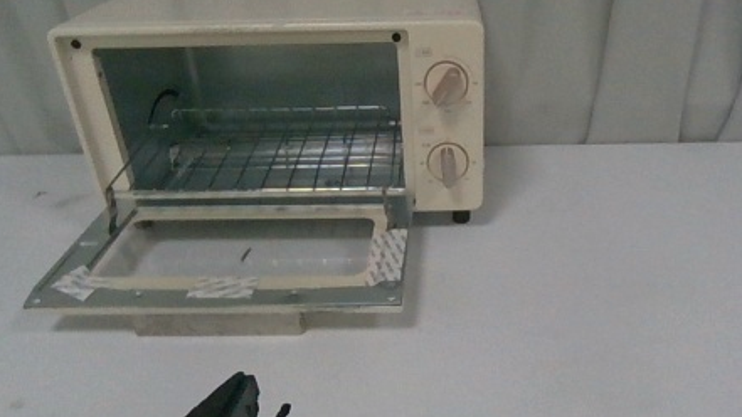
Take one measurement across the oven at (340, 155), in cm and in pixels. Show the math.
Real span ≈ 35.2 cm
Endpoints: (86, 155), (482, 155)
Span in pixels = 482 - 86 = 396 px
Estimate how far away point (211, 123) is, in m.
0.765
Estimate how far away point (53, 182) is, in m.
0.769
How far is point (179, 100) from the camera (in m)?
0.732
